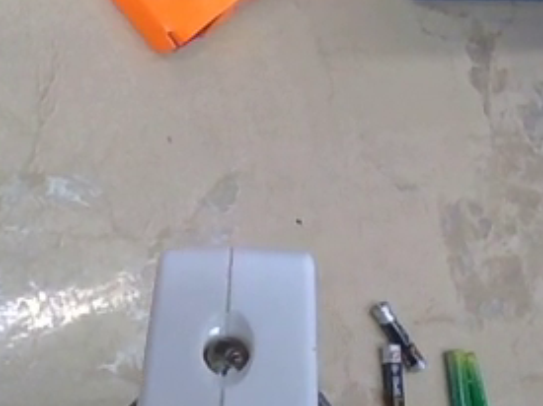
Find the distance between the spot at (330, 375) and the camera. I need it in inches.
15.0 inches
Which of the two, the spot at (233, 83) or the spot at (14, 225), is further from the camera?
the spot at (233, 83)
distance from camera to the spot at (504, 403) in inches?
17.9 inches
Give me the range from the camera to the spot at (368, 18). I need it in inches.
18.9 inches
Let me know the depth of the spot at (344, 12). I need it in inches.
18.4 inches
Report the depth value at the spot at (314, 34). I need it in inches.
17.6 inches
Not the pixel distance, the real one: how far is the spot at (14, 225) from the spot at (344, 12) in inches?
9.8 inches
